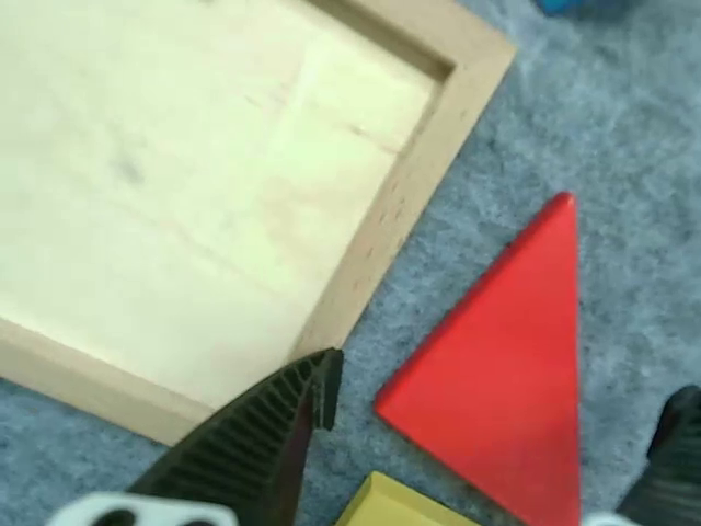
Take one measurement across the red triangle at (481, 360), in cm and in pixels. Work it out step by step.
True size ≈ 3.8 cm
Edge pixels: (408, 361), (576, 359)
Size in pixels = sqrt((576 - 408)^2 + (361 - 359)^2) = 168 px
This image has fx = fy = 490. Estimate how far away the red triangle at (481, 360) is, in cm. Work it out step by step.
Depth = focal length * true size / size in pixels = 490 * 3.8 / 168 = 11.1 cm
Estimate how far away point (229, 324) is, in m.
0.114
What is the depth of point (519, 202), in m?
0.105
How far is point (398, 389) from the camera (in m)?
0.115
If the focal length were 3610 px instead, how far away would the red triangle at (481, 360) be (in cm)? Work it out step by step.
Depth = focal length * true size / size in pixels = 3610 * 3.8 / 168 = 81.7 cm
